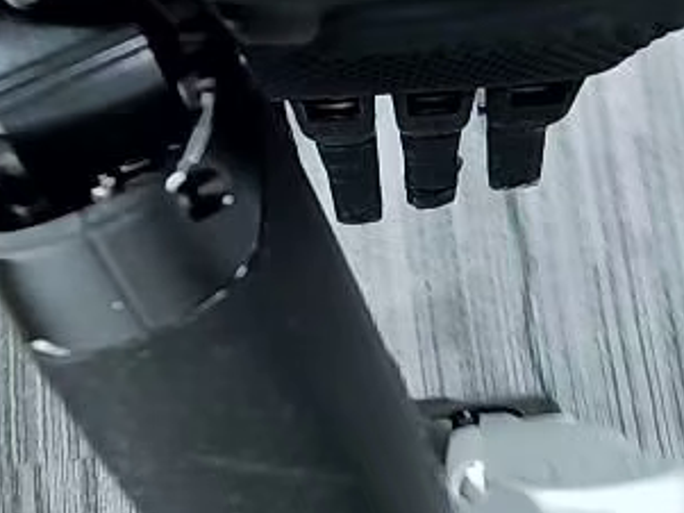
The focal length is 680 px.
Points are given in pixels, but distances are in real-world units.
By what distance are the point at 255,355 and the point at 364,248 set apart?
0.54 m

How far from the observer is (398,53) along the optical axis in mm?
66

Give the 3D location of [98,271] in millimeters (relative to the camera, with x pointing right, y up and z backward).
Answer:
(-21, -1, -61)

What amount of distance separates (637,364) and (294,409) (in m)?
0.55

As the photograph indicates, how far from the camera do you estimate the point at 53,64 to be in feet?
0.20

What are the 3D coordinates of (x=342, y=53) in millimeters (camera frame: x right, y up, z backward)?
(0, 19, -67)

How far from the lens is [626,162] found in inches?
23.15

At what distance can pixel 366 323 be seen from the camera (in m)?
0.10

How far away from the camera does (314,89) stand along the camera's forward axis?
74 mm

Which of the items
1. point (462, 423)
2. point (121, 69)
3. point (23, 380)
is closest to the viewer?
point (121, 69)

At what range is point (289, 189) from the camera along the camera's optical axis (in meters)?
0.07

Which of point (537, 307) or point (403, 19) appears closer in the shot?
point (403, 19)

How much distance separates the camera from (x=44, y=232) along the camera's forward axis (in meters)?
0.06

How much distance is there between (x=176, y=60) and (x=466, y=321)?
545mm

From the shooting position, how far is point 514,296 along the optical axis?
58.5cm

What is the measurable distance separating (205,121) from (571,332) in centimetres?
55.3

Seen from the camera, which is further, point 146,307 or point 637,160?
point 637,160

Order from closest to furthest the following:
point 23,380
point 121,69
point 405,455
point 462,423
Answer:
point 121,69, point 405,455, point 462,423, point 23,380

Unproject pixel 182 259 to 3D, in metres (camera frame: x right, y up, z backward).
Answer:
(-0.015, 0.000, -0.064)

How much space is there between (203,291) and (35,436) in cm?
64.6

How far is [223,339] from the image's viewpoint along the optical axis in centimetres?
6.8

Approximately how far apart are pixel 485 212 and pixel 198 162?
554 millimetres

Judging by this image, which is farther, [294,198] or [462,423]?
[462,423]
